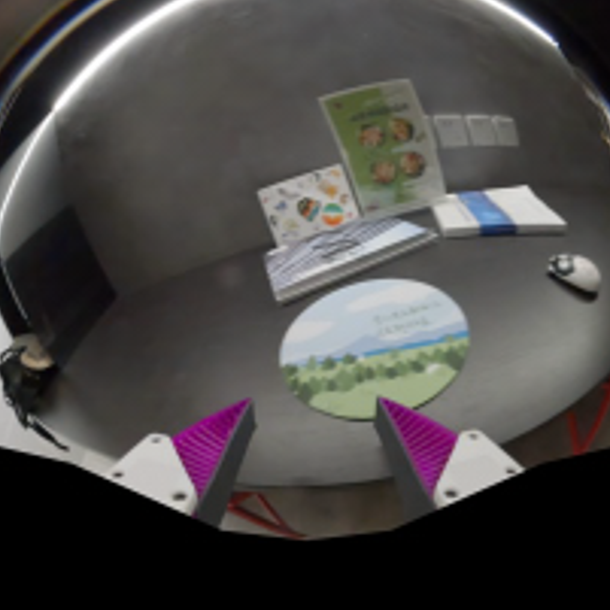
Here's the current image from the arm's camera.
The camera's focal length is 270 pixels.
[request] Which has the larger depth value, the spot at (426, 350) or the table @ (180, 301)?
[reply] table @ (180, 301)
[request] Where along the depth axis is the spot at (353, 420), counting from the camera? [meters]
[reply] 0.216
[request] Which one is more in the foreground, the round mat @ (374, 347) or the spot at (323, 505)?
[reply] round mat @ (374, 347)
